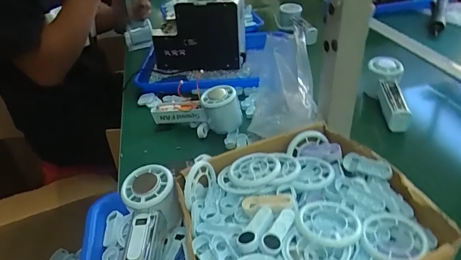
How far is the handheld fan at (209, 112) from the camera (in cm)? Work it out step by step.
Edges: (155, 122), (237, 95)
Real size ≈ 14.4 cm
Size in pixels = sqrt((237 - 155)^2 + (122 - 95)^2) = 86 px
Focal length ≈ 360 px
Distance = focal length * real size / size in pixels = 360 * 14.4 / 86 = 60.3 cm
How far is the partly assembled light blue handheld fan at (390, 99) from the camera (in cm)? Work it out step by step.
Edges: (380, 56), (393, 132)
Real size ≈ 12.9 cm
Size in pixels = sqrt((393 - 380)^2 + (132 - 56)^2) = 77 px
Distance = focal length * real size / size in pixels = 360 * 12.9 / 77 = 60.3 cm
